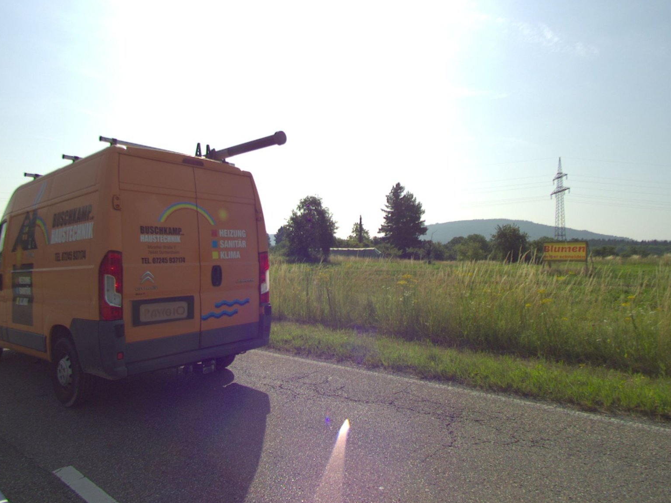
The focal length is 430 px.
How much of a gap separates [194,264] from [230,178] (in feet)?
2.54

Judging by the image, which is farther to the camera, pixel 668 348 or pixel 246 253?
pixel 668 348

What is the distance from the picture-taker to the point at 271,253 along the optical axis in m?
3.80

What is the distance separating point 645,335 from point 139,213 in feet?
20.9

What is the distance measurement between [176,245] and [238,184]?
2.77 ft

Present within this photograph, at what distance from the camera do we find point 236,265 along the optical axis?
3.46 metres

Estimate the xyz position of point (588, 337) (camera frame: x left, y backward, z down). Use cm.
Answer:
(-341, -614, 114)

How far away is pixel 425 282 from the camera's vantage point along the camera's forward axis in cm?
808

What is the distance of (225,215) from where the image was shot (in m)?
3.39

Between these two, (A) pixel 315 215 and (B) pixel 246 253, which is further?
(A) pixel 315 215

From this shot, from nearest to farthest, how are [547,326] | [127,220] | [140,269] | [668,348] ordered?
[140,269]
[127,220]
[668,348]
[547,326]

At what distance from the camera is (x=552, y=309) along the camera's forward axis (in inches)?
251

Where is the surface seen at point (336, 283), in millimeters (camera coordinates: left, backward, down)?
(-1, -4510, 321)

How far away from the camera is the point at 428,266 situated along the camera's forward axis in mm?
8089

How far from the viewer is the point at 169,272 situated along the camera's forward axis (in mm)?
3006

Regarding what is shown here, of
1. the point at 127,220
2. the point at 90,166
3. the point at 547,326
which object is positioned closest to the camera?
the point at 127,220

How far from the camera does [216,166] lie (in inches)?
133

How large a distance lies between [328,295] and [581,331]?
14.0ft

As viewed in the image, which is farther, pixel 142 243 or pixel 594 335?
pixel 594 335

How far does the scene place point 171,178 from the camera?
308 centimetres

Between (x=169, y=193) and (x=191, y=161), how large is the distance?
12.2 inches

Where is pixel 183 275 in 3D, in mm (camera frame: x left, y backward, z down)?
(1128, -3156, 174)

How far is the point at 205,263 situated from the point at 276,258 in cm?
77
